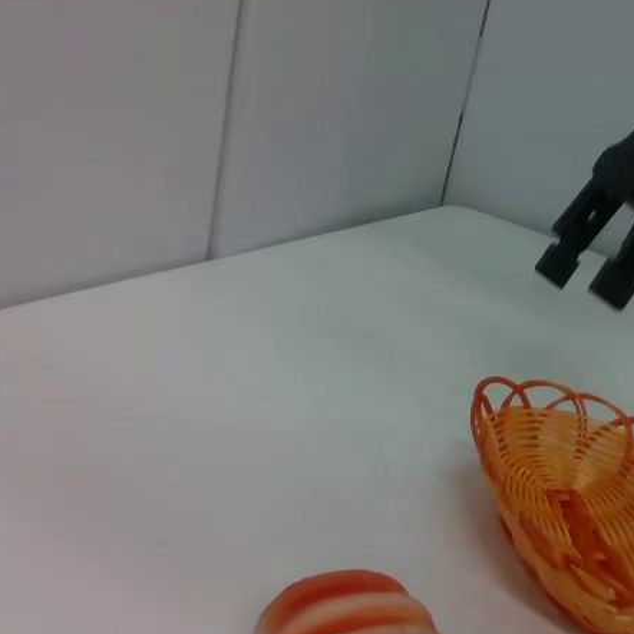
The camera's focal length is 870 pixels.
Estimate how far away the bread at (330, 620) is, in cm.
27.5
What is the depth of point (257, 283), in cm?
60.4
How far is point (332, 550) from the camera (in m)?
0.357
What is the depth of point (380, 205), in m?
0.827
